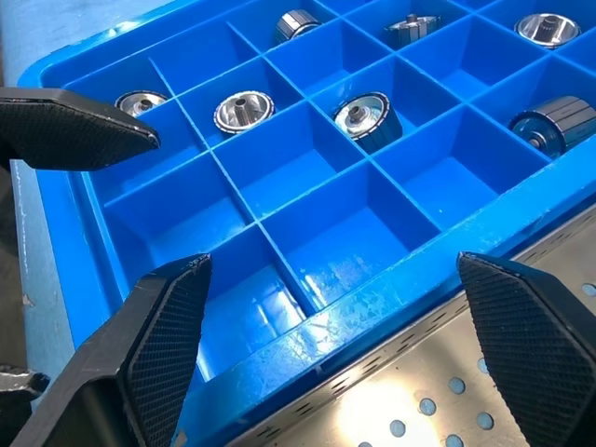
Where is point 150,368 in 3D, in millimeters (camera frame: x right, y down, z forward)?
(-25, 25, 64)

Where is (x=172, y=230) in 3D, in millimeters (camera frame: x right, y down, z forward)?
(-66, 4, 202)

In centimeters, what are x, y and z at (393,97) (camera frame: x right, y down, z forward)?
(6.0, -7.6, 21.8)

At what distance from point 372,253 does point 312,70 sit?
0.13 meters

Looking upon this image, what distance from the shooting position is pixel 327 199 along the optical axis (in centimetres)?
17.0

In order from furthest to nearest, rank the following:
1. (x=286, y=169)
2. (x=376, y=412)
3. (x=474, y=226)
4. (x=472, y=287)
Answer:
(x=286, y=169), (x=376, y=412), (x=474, y=226), (x=472, y=287)

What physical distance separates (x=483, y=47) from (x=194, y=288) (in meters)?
0.22

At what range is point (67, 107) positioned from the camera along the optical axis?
0.355 feet

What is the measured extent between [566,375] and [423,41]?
0.633 feet

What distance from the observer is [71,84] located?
216 mm

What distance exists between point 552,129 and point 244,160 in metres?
0.15

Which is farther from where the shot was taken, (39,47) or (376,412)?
(39,47)

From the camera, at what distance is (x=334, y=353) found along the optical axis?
10.6cm

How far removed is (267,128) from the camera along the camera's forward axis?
18.9cm

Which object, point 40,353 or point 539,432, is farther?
point 40,353

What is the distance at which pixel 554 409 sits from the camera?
65mm

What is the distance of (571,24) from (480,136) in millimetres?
103

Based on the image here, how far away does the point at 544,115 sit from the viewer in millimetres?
168

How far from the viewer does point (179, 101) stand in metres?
0.21

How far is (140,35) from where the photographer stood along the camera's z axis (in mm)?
220

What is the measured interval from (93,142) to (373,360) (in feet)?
0.40

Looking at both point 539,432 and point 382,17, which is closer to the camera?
point 539,432

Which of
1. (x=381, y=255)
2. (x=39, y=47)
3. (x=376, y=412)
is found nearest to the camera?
(x=376, y=412)
